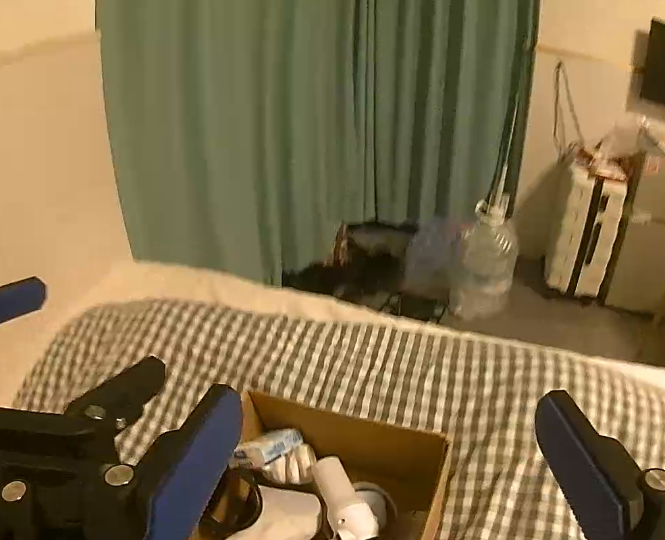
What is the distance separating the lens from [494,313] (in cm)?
173.4

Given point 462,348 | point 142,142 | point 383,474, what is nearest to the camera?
point 383,474

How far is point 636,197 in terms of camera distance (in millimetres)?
1439

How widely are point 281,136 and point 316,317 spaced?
1066 mm

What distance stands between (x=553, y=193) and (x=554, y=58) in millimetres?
731

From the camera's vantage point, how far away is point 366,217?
97.89 inches

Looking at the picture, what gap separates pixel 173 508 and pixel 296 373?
46.2 cm

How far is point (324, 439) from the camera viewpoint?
1.413 feet

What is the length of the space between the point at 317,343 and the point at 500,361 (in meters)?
0.245

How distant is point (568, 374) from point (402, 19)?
6.887 feet

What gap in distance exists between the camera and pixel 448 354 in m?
0.520

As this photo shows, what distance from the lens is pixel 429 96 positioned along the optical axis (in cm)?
205.5

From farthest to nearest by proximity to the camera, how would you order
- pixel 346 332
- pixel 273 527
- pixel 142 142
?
1. pixel 142 142
2. pixel 346 332
3. pixel 273 527

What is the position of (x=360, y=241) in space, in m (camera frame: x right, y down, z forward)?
(0.149, -0.157, 2.259)

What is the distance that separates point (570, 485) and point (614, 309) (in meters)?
2.079

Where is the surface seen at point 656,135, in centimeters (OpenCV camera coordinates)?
(151.4, -66.5, 146.5)

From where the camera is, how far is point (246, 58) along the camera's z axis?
1.288m

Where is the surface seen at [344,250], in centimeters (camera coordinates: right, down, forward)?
(6.3, -10.2, 217.2)

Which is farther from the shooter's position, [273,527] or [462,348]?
[462,348]

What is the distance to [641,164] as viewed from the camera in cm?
138.6

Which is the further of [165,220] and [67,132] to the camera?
[165,220]

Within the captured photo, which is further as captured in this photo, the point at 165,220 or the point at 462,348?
the point at 165,220

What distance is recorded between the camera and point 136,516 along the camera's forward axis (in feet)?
0.224
